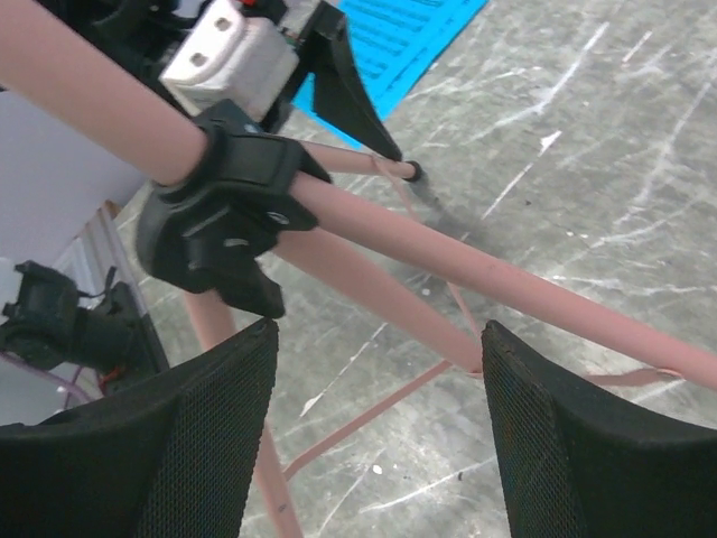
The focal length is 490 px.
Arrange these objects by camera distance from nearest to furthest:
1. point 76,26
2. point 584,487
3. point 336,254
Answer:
1. point 584,487
2. point 336,254
3. point 76,26

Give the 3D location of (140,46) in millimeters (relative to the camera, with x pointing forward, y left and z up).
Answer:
(286, 124, 127)

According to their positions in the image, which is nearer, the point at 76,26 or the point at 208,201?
the point at 208,201

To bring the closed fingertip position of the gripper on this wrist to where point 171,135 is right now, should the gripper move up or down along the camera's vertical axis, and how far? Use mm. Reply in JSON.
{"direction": "up", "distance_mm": 52}

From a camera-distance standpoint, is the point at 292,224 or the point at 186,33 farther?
the point at 186,33

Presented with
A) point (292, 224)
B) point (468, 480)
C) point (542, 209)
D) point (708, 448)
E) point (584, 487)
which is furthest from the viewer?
point (542, 209)

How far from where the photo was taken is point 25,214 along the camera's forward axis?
2.452ft

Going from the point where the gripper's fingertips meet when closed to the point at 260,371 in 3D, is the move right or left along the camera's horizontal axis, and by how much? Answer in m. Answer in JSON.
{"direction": "left", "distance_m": 0.032}

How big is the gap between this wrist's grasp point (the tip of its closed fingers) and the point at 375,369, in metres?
0.259

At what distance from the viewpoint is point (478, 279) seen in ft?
0.514

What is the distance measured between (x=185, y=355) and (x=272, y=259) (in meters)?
0.142

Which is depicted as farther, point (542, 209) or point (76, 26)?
point (542, 209)

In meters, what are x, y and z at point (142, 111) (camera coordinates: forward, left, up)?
(0.124, 0.053, 0.039)

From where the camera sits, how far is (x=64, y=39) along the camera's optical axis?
114 millimetres

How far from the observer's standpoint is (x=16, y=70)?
4.35 inches

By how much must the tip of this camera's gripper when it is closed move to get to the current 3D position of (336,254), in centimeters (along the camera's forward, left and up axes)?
(2.8, 1.4, 2.3)

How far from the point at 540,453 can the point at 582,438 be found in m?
0.022

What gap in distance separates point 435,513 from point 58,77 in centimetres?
32.2

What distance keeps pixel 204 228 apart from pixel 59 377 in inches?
25.29

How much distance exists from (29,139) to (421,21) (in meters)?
0.554

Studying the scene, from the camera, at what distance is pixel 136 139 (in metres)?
0.125

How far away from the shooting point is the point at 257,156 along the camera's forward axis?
0.131 meters

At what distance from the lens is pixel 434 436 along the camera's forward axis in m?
0.350

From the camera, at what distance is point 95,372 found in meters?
0.600

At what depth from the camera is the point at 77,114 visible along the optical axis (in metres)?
0.119

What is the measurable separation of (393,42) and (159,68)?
1.153 ft

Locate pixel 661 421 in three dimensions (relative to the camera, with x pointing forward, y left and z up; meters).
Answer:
(0.070, -0.046, -0.023)
